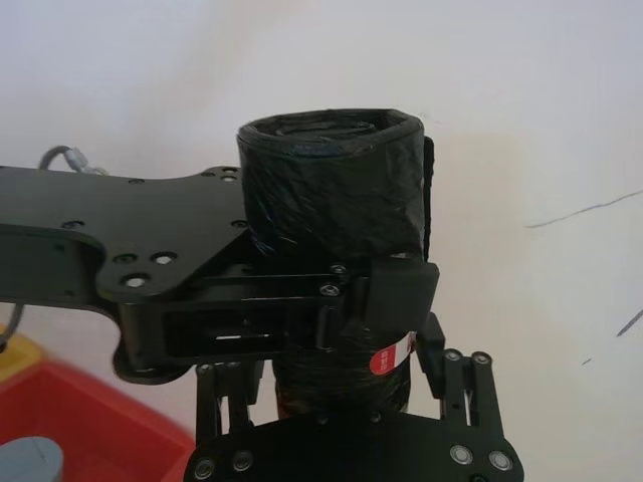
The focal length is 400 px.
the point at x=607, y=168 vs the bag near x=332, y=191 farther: The point at x=607, y=168.
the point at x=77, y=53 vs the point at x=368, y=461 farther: The point at x=77, y=53.
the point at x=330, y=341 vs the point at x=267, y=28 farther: The point at x=267, y=28.
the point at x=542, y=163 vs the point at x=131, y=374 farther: The point at x=542, y=163.
